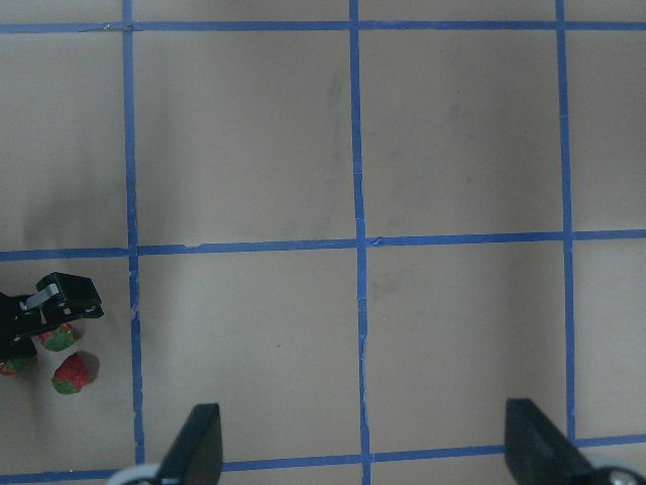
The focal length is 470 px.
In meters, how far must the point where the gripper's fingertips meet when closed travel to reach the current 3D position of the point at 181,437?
0.062

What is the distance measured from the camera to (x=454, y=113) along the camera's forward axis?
52.0cm

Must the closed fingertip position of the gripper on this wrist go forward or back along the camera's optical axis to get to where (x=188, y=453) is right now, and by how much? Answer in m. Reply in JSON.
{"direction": "back", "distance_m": 0.044}

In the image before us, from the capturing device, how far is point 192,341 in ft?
1.652

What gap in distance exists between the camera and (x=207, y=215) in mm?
502

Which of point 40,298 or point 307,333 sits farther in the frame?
point 307,333

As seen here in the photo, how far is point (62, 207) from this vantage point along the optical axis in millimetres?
491

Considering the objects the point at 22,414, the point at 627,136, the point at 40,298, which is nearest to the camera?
the point at 40,298

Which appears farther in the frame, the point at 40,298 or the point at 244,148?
the point at 244,148

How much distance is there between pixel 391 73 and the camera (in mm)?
514

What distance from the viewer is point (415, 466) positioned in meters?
0.524

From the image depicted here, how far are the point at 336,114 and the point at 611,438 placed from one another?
19.12 inches

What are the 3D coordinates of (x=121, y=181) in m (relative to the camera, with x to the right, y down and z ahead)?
(-0.214, -0.066, 0.495)

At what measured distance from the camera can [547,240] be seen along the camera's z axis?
0.530 metres

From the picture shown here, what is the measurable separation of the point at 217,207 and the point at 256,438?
254 mm

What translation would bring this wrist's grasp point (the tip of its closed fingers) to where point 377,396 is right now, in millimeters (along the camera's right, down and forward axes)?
(46, 111, 359)

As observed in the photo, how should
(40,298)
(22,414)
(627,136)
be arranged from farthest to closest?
1. (627,136)
2. (22,414)
3. (40,298)

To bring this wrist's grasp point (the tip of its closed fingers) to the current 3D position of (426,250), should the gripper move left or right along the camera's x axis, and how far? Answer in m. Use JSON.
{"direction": "right", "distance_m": 0.101}

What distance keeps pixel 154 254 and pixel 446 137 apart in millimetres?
342

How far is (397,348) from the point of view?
1.706 feet

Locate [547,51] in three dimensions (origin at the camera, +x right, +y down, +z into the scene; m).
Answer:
(0.251, -0.217, 0.525)

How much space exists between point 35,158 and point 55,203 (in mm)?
51

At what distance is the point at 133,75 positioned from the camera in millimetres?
494

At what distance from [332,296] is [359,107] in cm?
20.9

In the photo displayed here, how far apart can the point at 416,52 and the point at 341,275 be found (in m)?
0.259

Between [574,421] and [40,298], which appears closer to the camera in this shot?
[40,298]

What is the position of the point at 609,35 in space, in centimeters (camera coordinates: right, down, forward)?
(32.4, -23.7, 53.0)
